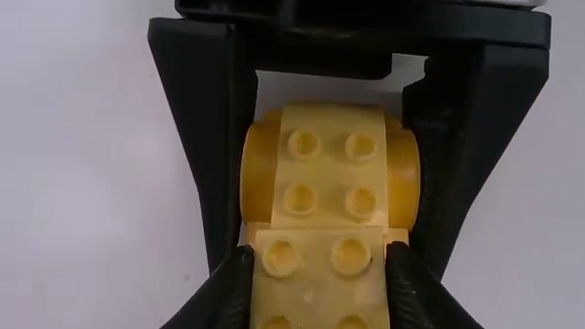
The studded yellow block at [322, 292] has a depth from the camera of 0.088 m.
